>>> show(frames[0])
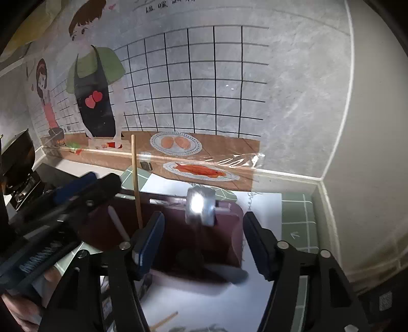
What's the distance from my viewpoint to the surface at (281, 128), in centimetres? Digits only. 23.0
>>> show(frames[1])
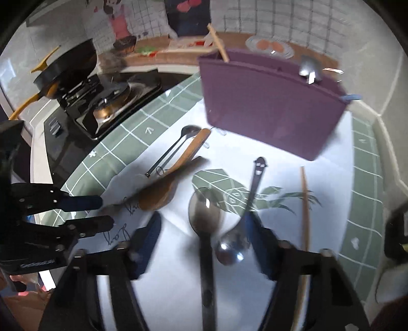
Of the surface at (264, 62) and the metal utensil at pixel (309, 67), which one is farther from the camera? surface at (264, 62)
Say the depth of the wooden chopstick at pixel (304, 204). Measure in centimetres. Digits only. 15.5
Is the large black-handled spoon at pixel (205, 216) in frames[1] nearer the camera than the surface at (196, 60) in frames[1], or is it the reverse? large black-handled spoon at pixel (205, 216) in frames[1]
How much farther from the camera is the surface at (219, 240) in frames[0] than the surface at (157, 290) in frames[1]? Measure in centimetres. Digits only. 6.1
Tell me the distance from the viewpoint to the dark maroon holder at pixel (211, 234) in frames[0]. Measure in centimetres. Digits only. 18.0
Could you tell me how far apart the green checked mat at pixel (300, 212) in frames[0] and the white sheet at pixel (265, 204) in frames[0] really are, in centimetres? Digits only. 7.2
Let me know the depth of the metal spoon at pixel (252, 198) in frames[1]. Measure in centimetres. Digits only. 16.8
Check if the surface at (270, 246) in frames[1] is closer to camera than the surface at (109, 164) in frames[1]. yes
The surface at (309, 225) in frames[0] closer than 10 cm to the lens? no
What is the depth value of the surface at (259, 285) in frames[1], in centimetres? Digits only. 11.5
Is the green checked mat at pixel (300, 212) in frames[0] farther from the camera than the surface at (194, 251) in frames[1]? yes
